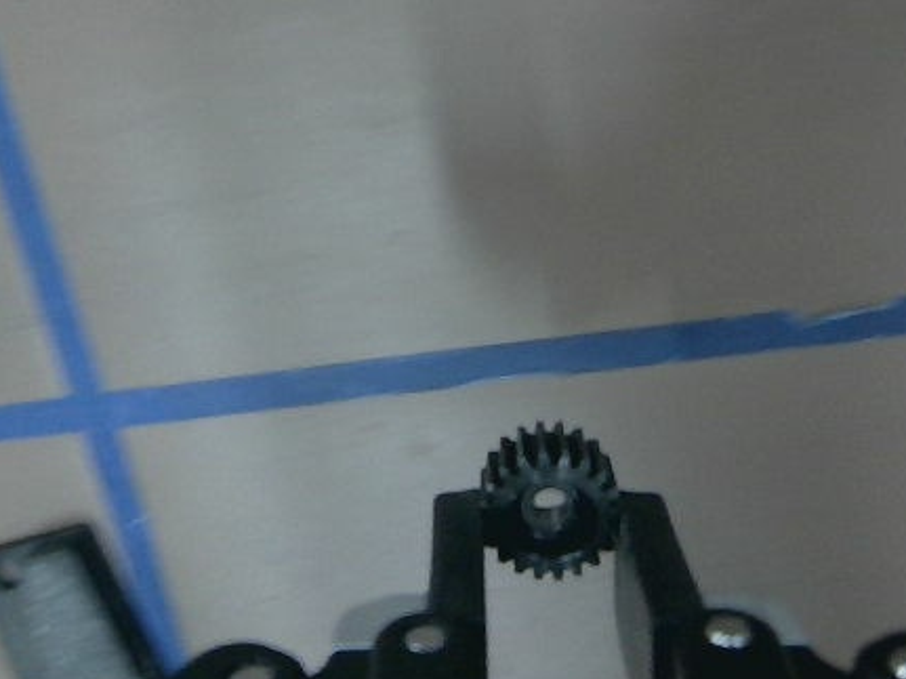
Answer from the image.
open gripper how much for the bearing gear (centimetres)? roughly 2.2 centimetres
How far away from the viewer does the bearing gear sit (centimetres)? roughly 15.5 centimetres
